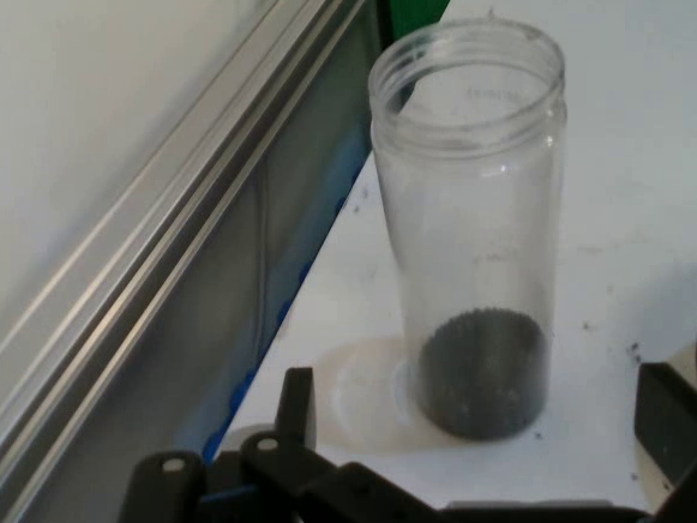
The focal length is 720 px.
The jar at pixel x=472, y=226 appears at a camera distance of 9.5 inches.
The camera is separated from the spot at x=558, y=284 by 15.6 inches.
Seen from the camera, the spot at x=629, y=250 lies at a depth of 15.9 inches.
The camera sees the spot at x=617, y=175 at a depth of 17.6 inches.
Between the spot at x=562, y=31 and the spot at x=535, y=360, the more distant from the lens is the spot at x=562, y=31.
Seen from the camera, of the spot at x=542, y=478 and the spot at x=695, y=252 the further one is the spot at x=695, y=252.
